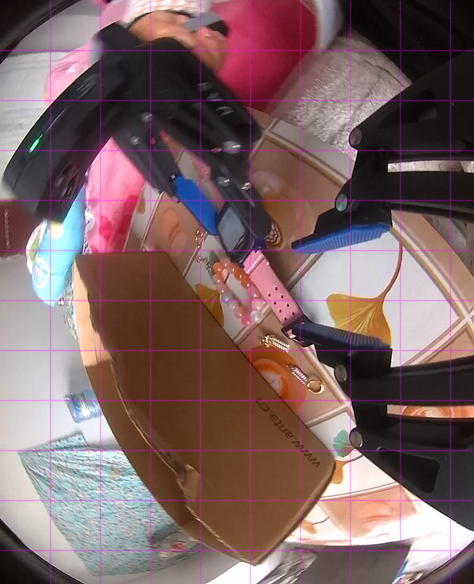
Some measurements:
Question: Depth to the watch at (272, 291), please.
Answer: 15.4 centimeters

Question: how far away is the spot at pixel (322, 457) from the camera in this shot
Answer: 13.8 centimeters

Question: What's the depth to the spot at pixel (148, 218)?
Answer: 27.3 centimeters

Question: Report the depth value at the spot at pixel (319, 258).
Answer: 13.9 centimeters

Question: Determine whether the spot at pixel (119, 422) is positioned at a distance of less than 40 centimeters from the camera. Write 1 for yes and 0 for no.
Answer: 1

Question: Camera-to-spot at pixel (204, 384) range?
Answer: 15.3 centimeters

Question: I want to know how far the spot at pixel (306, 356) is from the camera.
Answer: 15.3 centimeters

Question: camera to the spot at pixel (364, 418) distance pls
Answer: 6.5 centimeters

